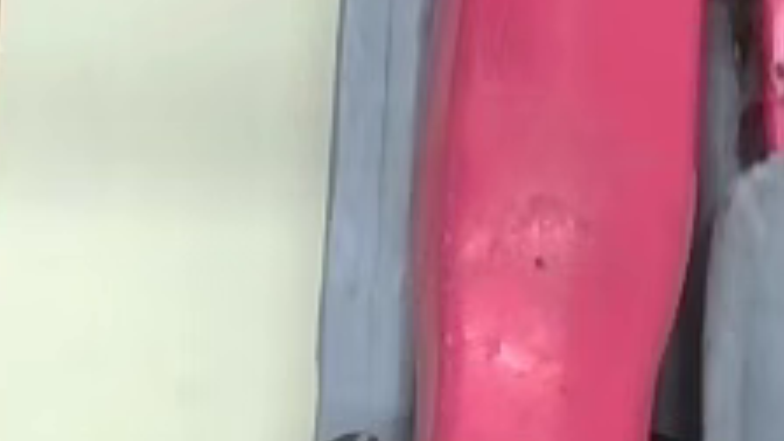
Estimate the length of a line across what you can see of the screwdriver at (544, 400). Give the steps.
Physical size ≈ 1.6 cm
Endpoints: (417, 393), (648, 407)
Apparent size = √((648 - 417)² + (407 - 393)²) = 231 px
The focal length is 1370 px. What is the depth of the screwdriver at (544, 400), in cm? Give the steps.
Distance from the camera = focal length × physical size / apparent size = 1370 × 1.6 / 231 = 9.5 cm
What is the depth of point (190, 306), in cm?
13.3
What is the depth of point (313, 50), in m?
0.134
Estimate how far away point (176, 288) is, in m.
0.133
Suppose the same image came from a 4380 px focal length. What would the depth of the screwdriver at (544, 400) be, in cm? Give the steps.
Distance from the camera = focal length × physical size / apparent size = 4380 × 1.6 / 231 = 30.3 cm
